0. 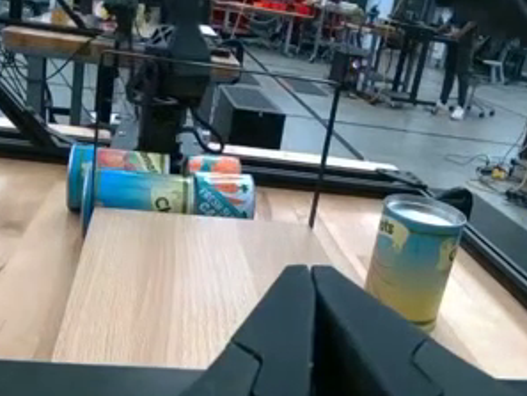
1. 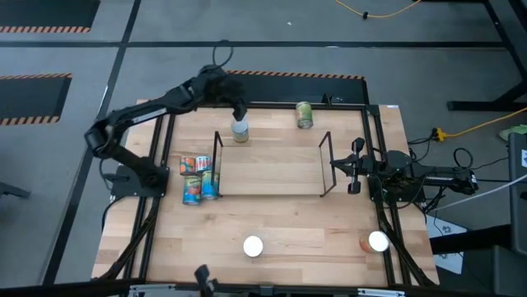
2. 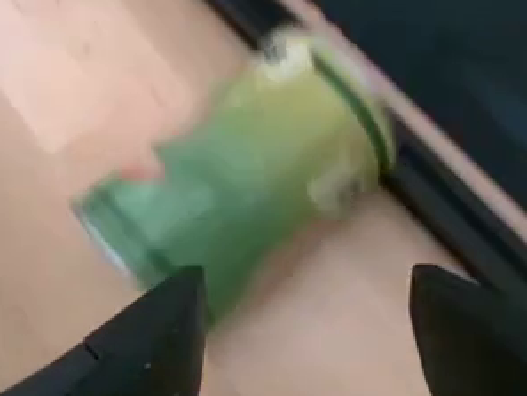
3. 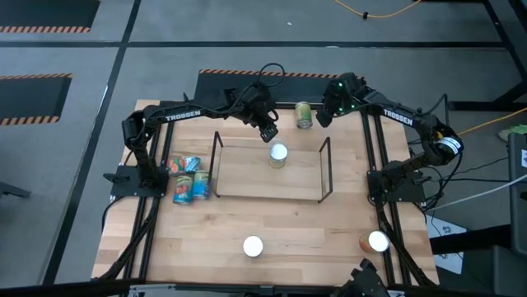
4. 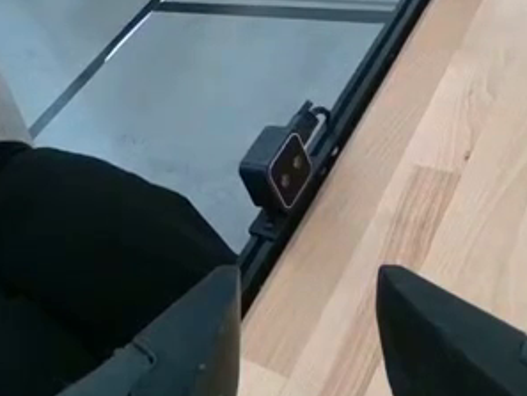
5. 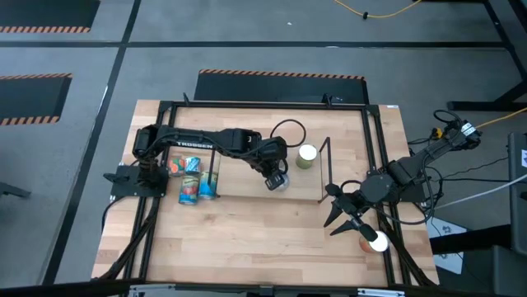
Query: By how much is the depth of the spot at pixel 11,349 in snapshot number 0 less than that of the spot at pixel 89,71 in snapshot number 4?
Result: 183.3 cm
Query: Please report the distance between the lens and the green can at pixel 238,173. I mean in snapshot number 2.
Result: 17.7 cm
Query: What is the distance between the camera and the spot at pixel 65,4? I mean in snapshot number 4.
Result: 267.8 cm
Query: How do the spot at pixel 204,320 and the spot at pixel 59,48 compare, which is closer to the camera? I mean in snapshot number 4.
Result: the spot at pixel 204,320
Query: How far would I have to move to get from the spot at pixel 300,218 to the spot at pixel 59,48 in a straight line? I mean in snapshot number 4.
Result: 224.5 cm
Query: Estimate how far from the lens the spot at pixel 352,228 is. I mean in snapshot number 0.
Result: 68.6 cm
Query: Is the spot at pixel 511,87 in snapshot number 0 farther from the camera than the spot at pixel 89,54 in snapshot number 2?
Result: yes
